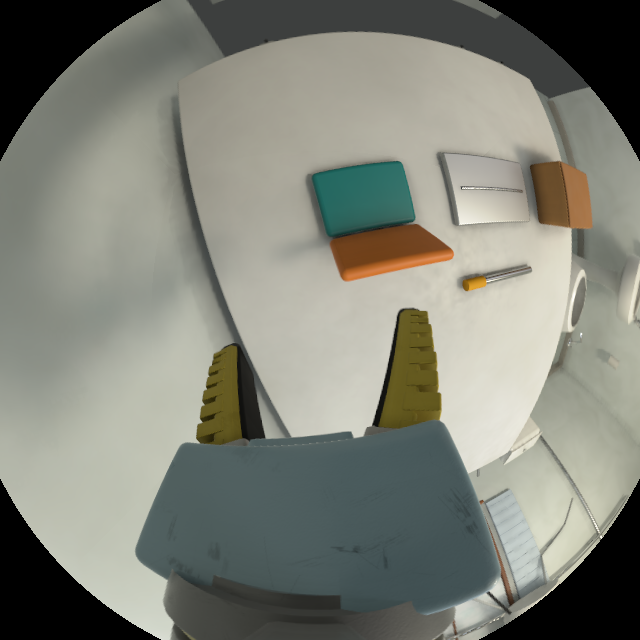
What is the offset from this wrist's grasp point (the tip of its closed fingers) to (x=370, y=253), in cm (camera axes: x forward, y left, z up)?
(9.0, -5.7, 9.2)

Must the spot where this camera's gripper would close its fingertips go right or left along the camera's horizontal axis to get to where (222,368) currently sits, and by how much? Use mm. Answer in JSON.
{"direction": "left", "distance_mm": 54}

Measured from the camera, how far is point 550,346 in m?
0.397

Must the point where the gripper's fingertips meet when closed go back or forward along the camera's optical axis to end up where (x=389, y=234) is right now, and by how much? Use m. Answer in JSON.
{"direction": "forward", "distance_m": 0.118}

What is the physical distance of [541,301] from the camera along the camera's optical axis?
34.0cm

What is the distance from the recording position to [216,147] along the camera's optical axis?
0.237 meters

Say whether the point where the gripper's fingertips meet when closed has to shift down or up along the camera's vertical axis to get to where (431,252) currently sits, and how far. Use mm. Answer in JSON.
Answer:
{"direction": "up", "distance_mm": 92}

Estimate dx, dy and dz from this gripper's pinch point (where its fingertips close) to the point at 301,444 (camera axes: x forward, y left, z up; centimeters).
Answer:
(-9.1, 0.4, -1.4)

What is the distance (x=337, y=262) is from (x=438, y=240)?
130 millimetres

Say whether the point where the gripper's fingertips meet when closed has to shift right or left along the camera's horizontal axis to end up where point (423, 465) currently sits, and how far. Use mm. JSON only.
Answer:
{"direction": "right", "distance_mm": 22}

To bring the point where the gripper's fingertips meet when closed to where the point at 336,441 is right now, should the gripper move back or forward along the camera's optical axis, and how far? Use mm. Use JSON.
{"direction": "back", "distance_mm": 93}

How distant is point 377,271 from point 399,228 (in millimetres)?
106

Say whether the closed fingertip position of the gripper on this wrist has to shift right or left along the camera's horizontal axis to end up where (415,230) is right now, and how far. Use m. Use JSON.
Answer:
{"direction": "right", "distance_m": 0.129}

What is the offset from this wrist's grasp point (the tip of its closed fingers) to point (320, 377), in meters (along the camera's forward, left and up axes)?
(0.260, -0.001, -0.092)

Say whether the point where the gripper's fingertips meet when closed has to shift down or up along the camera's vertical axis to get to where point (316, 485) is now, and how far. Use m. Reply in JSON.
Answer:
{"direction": "down", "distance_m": 0.018}

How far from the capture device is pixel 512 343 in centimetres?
38.3

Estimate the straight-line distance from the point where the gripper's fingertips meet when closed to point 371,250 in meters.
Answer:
0.148

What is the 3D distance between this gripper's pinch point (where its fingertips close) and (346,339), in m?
0.234

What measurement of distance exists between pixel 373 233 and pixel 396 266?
0.083 metres

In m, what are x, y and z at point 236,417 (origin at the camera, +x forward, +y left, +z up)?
(0.075, 0.033, -0.039)
